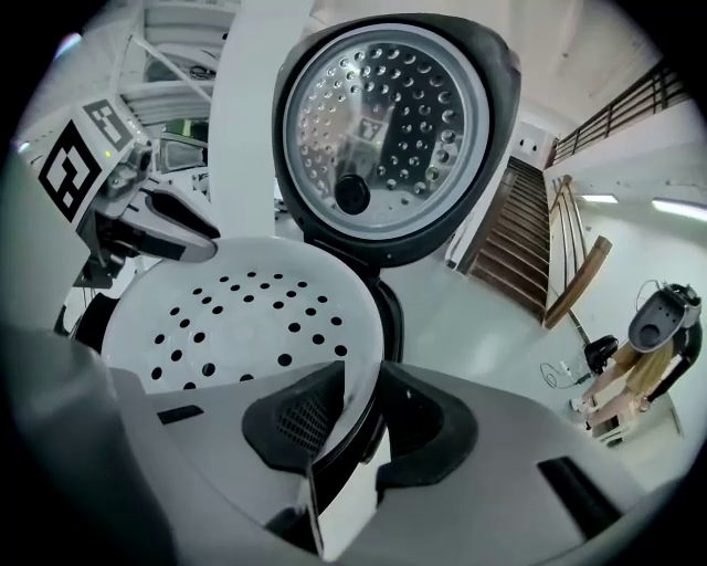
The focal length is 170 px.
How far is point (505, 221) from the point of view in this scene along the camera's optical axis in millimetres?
2089

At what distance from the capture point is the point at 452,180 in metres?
0.12

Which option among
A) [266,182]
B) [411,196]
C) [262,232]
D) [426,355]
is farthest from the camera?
[426,355]

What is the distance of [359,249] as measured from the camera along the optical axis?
196mm

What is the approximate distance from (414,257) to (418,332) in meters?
1.12

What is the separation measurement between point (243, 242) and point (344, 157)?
0.483ft

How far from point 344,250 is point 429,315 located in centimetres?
126.8

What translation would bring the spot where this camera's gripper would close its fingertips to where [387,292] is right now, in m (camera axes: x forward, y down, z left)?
(0.100, -0.039, -0.038)

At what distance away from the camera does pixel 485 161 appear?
9.3 centimetres

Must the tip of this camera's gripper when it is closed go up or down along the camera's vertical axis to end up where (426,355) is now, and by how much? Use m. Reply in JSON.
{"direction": "down", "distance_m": 0.441}

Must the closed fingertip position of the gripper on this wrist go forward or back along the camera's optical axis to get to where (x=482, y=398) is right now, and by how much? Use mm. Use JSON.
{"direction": "back", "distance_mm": 54}

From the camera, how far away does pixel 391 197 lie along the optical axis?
0.16 m

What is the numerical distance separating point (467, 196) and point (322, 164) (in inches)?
6.46

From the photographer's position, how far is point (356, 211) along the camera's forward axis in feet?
0.60

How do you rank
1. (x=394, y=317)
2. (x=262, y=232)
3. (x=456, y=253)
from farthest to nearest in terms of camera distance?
(x=456, y=253)
(x=262, y=232)
(x=394, y=317)

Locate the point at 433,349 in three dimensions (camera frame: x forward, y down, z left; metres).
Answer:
(1.055, 0.474, -0.493)

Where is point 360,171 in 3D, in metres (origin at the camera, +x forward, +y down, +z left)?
(0.159, -0.117, 0.002)

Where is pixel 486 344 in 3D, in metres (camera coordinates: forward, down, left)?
(1.129, 0.514, -1.015)

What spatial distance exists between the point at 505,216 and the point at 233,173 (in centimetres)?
331.0

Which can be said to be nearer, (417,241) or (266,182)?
(417,241)

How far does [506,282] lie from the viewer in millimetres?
1734

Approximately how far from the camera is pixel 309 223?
215 mm

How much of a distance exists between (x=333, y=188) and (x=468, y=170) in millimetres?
147

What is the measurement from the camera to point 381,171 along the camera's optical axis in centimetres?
14.8

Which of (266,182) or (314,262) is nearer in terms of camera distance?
(314,262)

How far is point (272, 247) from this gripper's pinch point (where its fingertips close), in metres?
0.15

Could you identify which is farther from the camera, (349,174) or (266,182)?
(266,182)
